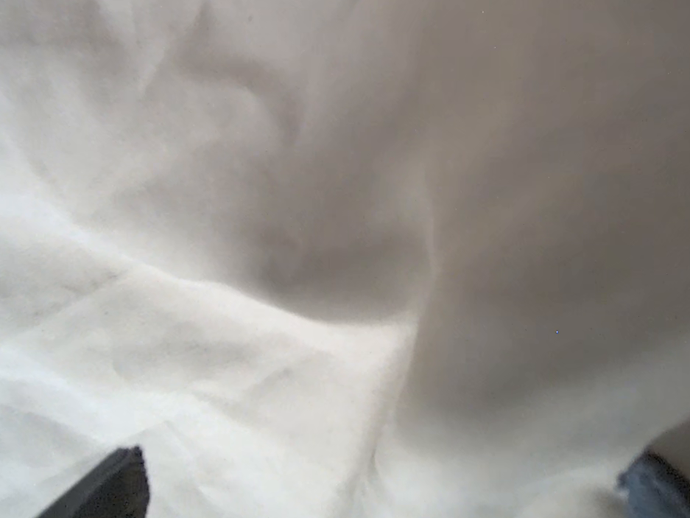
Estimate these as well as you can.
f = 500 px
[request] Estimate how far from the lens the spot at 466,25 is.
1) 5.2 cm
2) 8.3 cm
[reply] 2) 8.3 cm
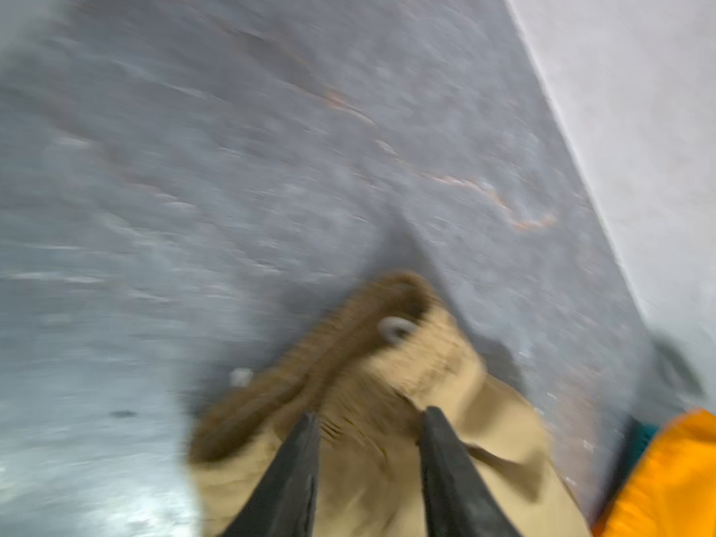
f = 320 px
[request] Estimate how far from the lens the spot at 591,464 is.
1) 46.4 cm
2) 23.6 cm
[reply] 1) 46.4 cm
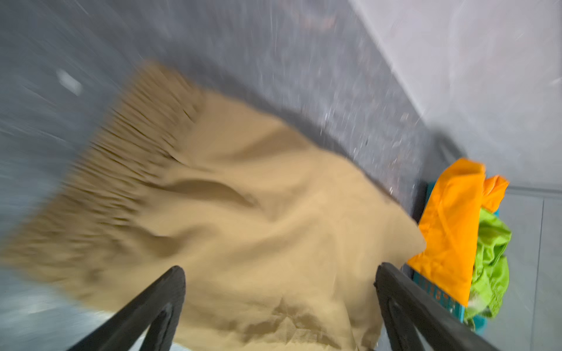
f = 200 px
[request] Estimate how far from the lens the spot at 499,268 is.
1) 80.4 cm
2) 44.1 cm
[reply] 2) 44.1 cm
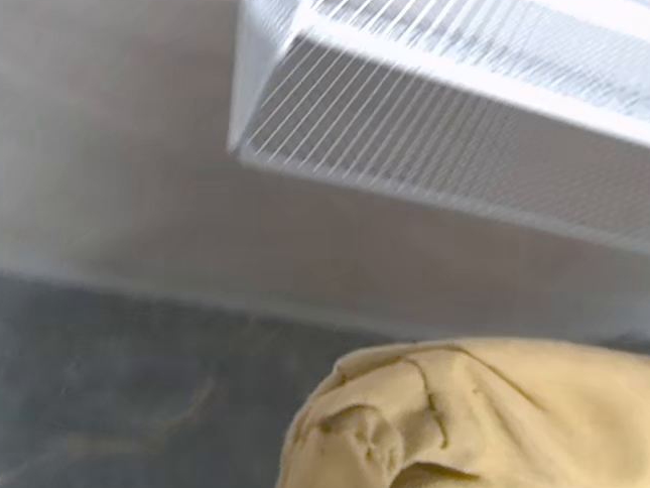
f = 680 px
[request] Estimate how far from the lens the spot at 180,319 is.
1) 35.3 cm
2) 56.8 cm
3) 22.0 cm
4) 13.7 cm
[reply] 2) 56.8 cm
